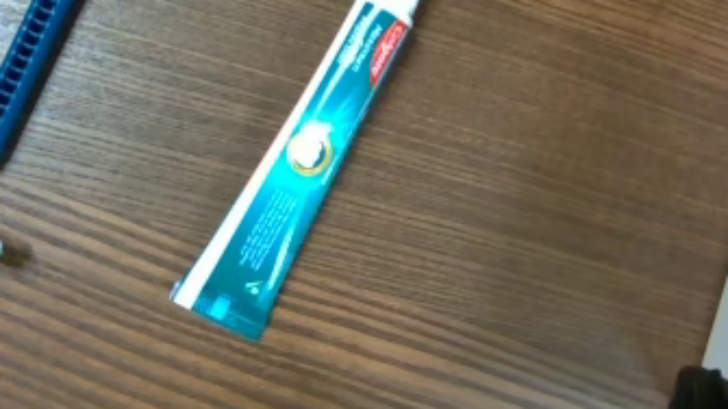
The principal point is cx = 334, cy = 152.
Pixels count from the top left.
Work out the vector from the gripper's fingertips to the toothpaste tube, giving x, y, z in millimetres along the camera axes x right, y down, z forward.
-35, 14, 149
